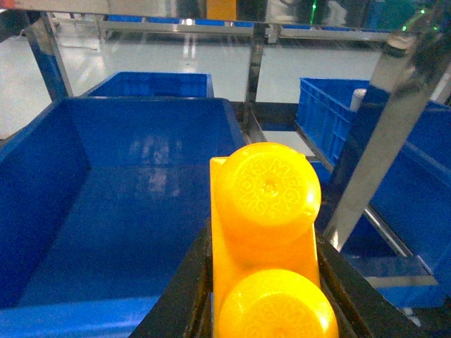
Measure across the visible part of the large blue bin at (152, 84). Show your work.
Physical size ≈ 33.1 cm
Endpoints: (99, 84), (212, 85)
Apparent size = √((212 - 99)² + (85 - 84)²) = 113 px
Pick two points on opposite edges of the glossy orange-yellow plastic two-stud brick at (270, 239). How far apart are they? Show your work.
Physical size ≈ 2.8 cm
Endpoints: (213, 241), (314, 239)
Apparent size = √((314 - 213)² + (241 - 239)²) = 101 px
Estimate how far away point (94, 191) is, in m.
0.603
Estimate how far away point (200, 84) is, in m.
1.024
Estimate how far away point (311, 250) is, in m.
0.078
